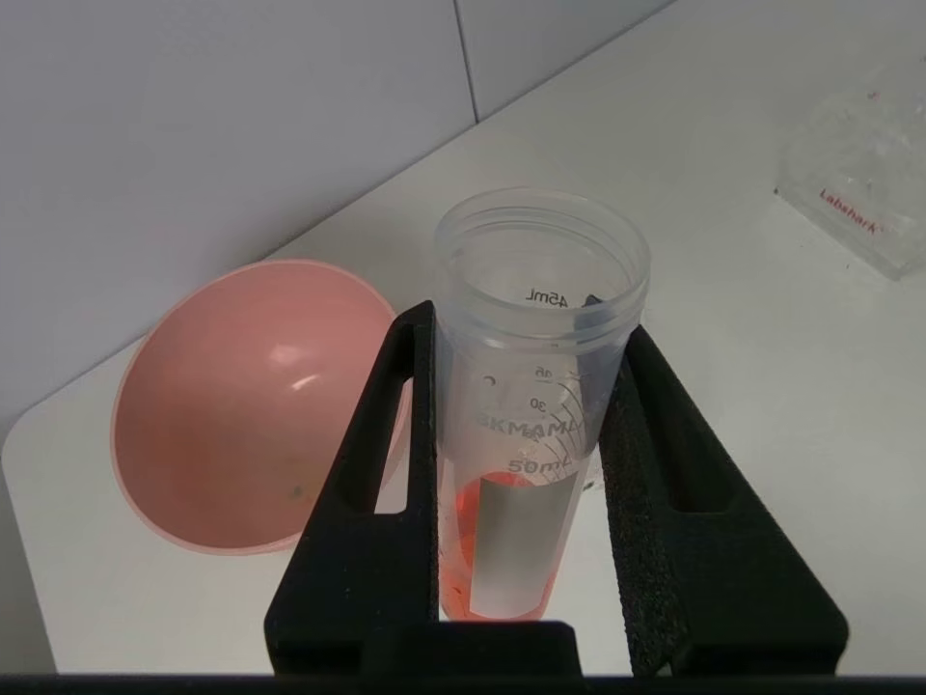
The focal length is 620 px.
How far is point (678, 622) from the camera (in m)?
0.065
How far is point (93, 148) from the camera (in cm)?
31.0
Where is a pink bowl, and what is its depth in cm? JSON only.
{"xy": [247, 375], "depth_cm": 35.9}
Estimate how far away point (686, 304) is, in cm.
36.4
